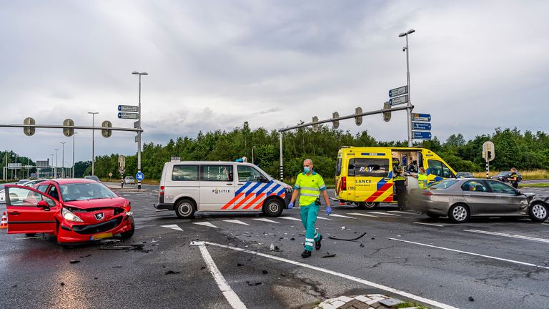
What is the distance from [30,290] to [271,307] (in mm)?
3352

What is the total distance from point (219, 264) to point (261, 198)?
285 inches

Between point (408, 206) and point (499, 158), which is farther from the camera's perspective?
point (499, 158)

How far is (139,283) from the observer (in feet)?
17.6

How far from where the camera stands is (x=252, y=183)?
13547mm

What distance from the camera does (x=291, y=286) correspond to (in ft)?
16.6

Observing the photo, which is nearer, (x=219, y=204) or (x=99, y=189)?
(x=99, y=189)

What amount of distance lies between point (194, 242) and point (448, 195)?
7876 mm

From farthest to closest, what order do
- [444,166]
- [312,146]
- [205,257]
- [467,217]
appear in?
1. [312,146]
2. [444,166]
3. [467,217]
4. [205,257]

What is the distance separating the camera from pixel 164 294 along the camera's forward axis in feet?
15.8

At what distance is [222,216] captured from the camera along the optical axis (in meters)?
14.1

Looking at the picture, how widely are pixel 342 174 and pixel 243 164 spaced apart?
4.96 meters

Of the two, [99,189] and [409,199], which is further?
[409,199]

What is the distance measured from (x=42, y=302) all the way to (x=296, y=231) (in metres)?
6.45

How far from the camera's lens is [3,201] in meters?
24.4

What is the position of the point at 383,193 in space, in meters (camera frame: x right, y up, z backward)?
(4.64, -1.66, -16.16)

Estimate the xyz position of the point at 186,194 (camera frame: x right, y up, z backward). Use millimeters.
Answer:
(-3058, -1385, -13258)

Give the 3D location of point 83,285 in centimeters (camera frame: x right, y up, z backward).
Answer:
(-266, -183, -529)

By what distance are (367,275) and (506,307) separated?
1.82 meters

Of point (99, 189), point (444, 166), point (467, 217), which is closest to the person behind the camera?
point (99, 189)

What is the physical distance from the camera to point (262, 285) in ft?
16.9

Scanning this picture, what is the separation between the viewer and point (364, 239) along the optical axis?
8734 mm

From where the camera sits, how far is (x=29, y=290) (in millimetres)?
5105
